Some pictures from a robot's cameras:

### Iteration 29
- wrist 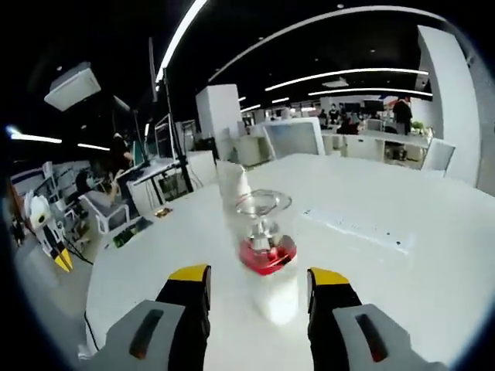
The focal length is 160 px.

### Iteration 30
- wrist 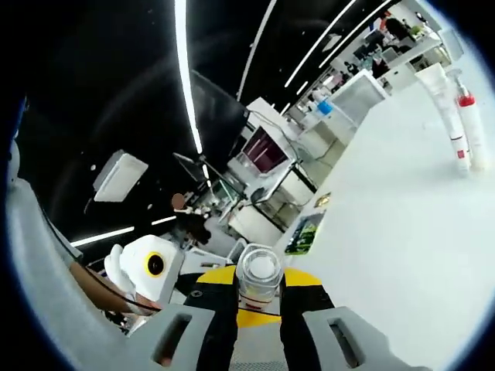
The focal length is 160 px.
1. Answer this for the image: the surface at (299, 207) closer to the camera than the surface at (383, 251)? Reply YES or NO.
NO
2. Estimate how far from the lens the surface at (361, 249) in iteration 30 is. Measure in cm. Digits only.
25.1
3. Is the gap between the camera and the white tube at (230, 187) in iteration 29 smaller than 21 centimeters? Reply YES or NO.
YES
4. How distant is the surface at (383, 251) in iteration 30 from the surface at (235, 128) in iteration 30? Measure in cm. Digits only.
75.7
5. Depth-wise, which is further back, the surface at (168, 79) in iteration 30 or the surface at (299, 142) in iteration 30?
surface at (299, 142) in iteration 30
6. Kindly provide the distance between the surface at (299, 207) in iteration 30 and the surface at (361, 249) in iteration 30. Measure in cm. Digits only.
195.1
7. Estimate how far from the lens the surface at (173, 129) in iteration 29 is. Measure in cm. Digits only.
67.1
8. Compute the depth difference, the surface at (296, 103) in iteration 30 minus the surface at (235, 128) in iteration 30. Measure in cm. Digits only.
439.5
